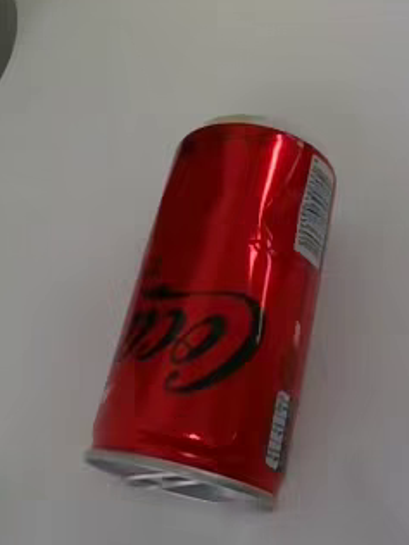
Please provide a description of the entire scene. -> A shiny red Coca-Cola can with dark lettering lies on its side on a plain, pale surface, with its lettering appearing upside down. The can is slightly dented, and a barcode label is visible on its right side. A small part of a dark gray object appears in the upper left corner.
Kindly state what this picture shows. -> The picture shows a slightly dented red Coca-Cola can lying on a plain, pale surface.
Which has the larger distance to the camera, the spot at pixel (52,175) or the can at (218,316)? -> spot at pixel (52,175)
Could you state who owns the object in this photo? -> The photo does not indicate who owns it.
Where along the depth axis is the spot at pixel (297,352), counting from the camera? Give it in cm. Just the number. -> 18.2
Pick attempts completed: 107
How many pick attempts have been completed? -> A total of 107 pick attempts have been completed.
Who is nearer to the camera, the spot at pixel (45,313) or the spot at pixel (283,159)? -> spot at pixel (283,159)
